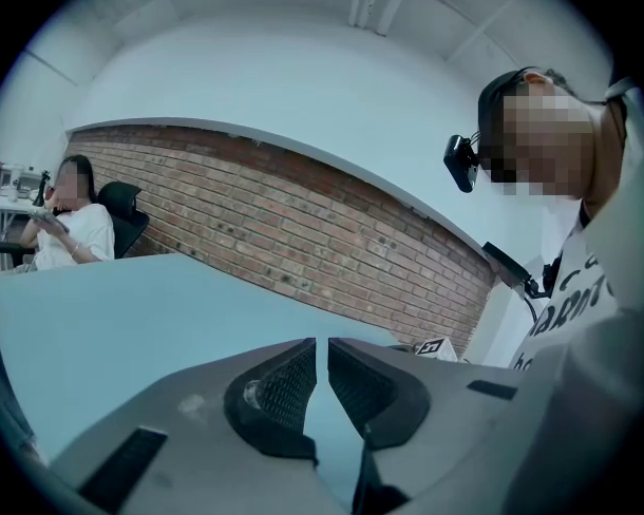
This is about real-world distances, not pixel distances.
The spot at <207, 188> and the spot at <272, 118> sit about forty-five centimetres from each other.
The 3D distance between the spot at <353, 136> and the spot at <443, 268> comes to eighty-eight centimetres.
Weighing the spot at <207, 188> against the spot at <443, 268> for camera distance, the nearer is the spot at <207, 188>.
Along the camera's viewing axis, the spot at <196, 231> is sixty-seven centimetres out.
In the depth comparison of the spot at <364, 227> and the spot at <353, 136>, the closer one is the spot at <353, 136>.
